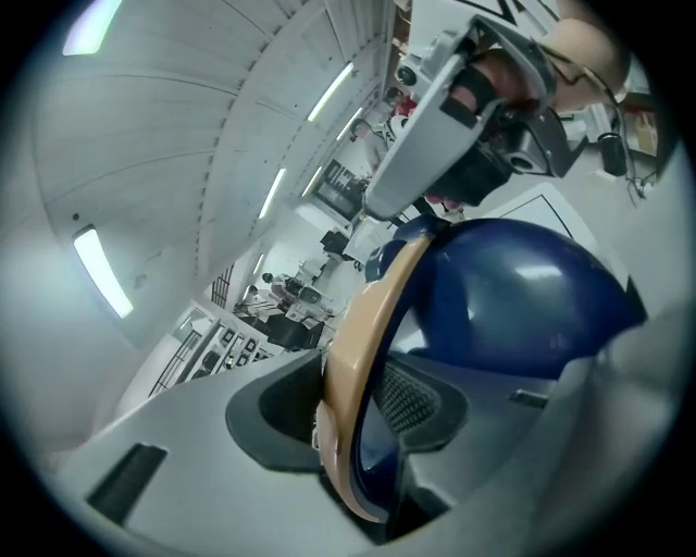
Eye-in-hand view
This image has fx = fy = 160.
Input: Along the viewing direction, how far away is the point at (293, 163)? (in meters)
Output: The point at (293, 163) is at a depth of 3.72 m.
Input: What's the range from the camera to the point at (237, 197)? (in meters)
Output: Along the camera's viewing axis, the point at (237, 197) is 2.60 m out.
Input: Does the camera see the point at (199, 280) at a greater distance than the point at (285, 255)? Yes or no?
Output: no
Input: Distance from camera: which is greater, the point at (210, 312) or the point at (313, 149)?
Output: Of the pair the point at (210, 312) and the point at (313, 149), the one farther out is the point at (313, 149).
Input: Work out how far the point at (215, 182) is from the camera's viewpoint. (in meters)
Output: The depth of the point at (215, 182) is 1.70 m.
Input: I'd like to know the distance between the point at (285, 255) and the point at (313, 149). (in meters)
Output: A string stretched from the point at (285, 255) to the point at (313, 149) would measure 3.45 m.
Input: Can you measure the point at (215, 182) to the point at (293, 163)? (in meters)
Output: The 3D distance between the point at (215, 182) and the point at (293, 163) comes to 2.63 m.
